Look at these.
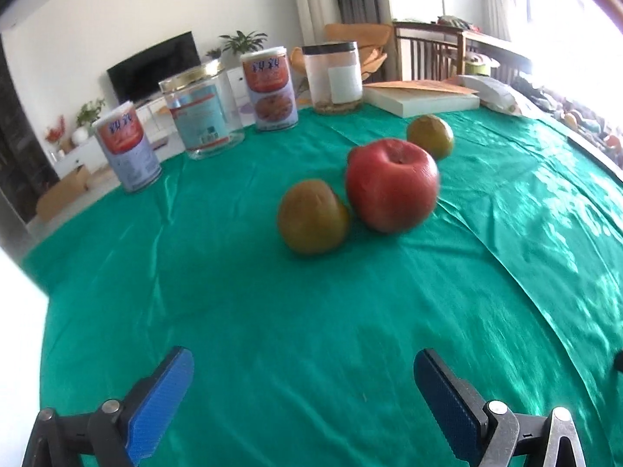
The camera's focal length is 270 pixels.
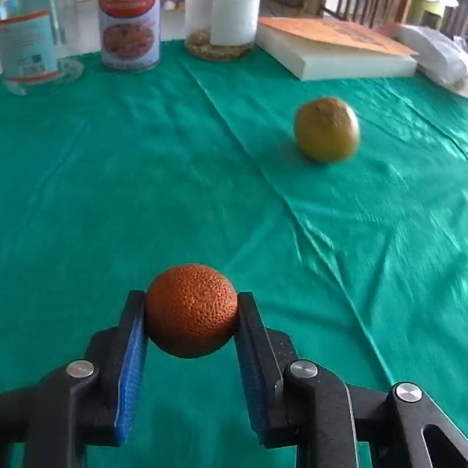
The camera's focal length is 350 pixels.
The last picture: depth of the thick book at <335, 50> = 0.351 m
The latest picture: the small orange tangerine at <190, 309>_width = 0.028 m
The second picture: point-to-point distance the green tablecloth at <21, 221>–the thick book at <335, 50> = 0.364 m
